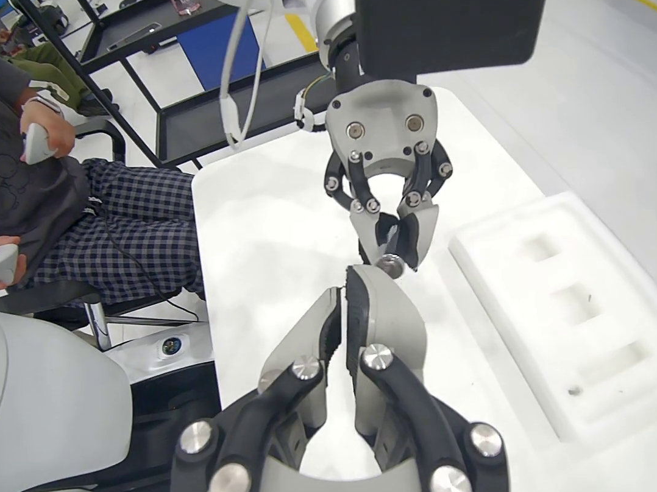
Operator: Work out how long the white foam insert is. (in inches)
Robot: Roughly 13.0 in.
